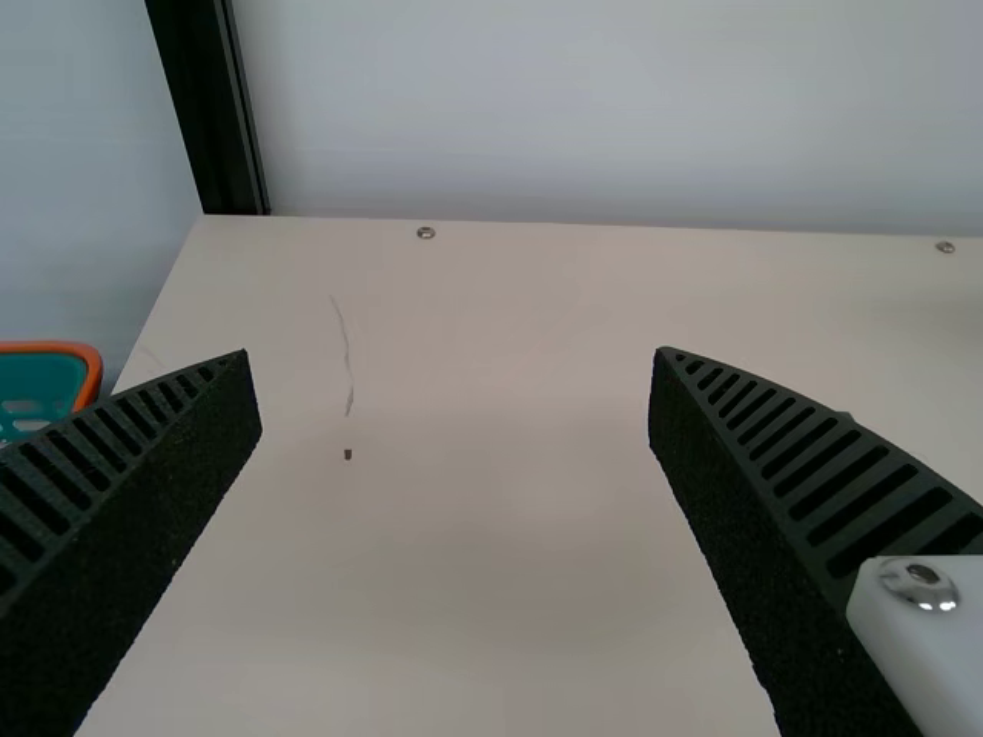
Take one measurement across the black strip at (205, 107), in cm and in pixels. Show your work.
True span ≈ 5.0 cm
Edge pixels: (177, 113), (250, 99)
Apparent span = √((250 − 177)² + (113 − 99)²) = 74 px
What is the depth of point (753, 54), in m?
0.44
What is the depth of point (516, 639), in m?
0.25
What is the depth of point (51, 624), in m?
0.07
